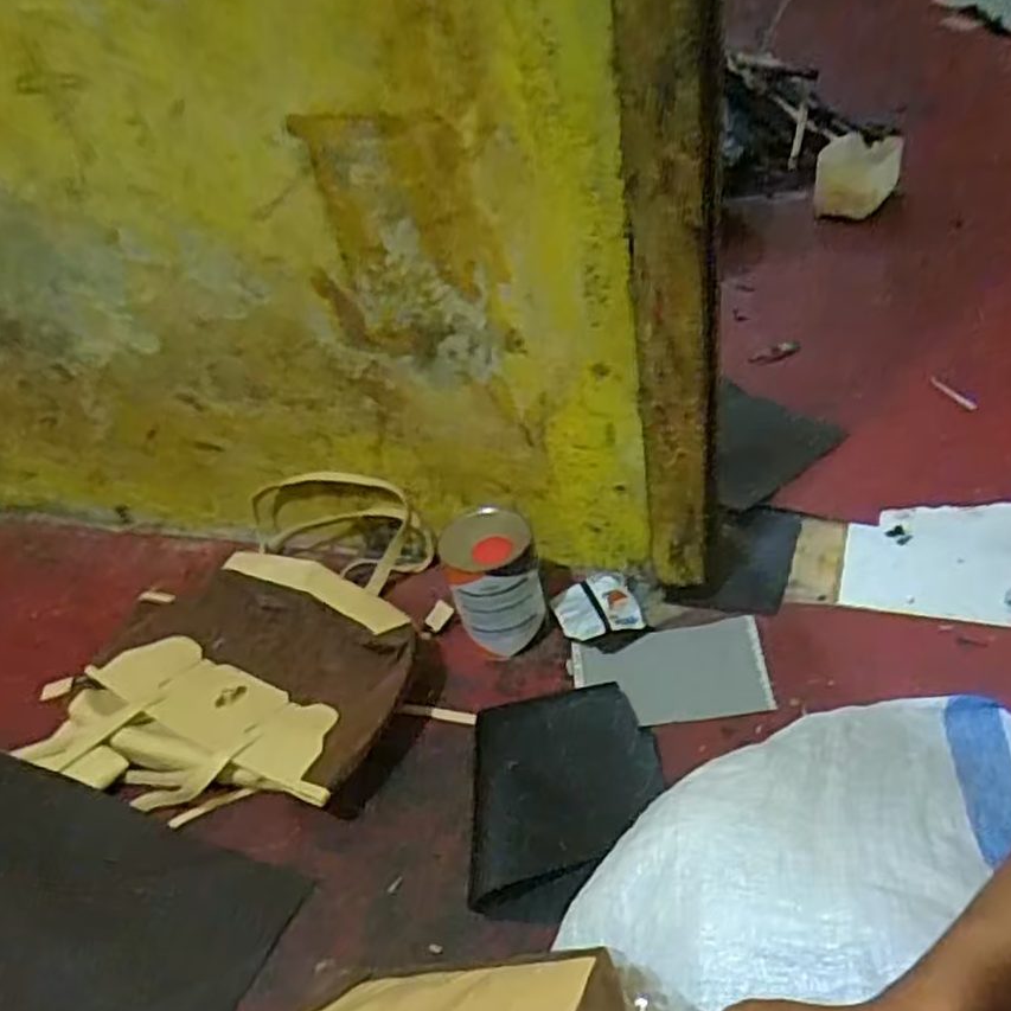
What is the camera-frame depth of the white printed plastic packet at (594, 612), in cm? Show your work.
Edges: (552, 608), (642, 608)
Physical size across the view ≈ 10.1 cm
Size in pixels = 642 − 552 = 90 px
Focal length ≈ 860 px
Depth = focal length × physical size ÷ size in pixels = 860 × 10.1 ÷ 90 = 96.5 cm
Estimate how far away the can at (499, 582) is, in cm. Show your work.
Edges: (476, 508), (514, 657)
Physical size across the view ≈ 16.5 cm
Size in pixels = √((514 − 476)² + (657 − 508)²) = 154 px
Depth = focal length × physical size ÷ size in pixels = 860 × 16.5 ÷ 154 = 92.1 cm
